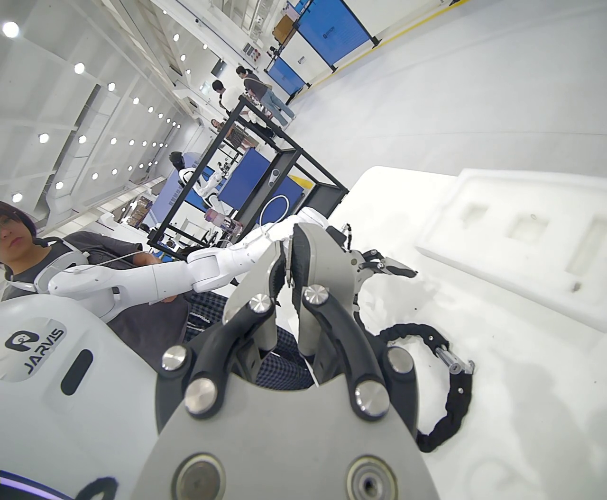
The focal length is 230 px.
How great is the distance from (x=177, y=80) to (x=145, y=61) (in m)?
0.876

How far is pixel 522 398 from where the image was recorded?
0.888ft

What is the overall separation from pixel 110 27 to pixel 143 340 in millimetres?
5346

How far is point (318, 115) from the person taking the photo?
381.9 centimetres

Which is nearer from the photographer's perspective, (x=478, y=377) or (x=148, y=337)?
(x=478, y=377)

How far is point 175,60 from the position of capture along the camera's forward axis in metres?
5.185

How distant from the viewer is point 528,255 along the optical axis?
12.59 inches

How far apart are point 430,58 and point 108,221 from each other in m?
6.595

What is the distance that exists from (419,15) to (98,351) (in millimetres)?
4261

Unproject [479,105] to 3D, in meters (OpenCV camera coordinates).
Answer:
(1.197, -0.881, 1.348)

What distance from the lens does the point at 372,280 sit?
22.41 inches

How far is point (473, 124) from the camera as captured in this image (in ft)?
4.331

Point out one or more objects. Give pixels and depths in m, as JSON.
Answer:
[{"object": "lock", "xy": [447, 361], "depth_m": 0.339}]

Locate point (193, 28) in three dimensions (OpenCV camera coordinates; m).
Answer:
(-1.659, -3.548, 3.516)

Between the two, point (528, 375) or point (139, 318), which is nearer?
point (528, 375)

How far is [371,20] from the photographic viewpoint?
9.877 ft

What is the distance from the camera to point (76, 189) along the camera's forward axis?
5038mm

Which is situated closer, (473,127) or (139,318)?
(139,318)
